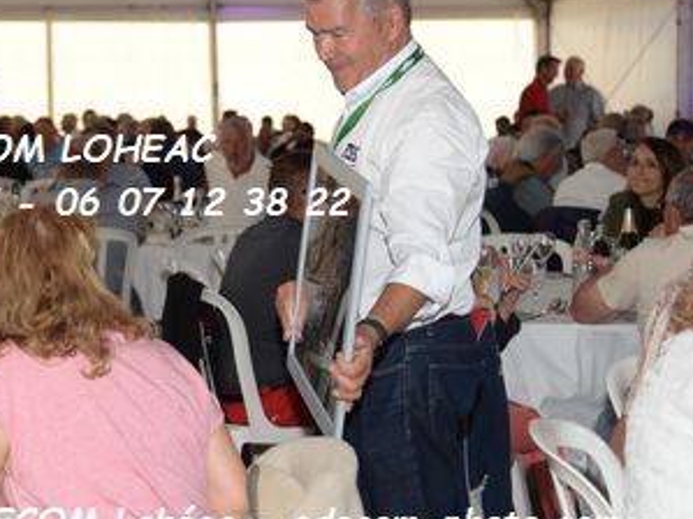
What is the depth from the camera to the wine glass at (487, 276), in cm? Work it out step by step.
Opposite edges: (485, 249), (486, 303)
Actual size across the line of sight ≈ 17.3 cm
Size in pixels = √((486 − 485)² + (303 − 249)²) = 54 px
Focal length ≈ 1930 px
Distance from the camera = focal length × actual size / size in pixels = 1930 × 17.3 / 54 = 618.3 cm
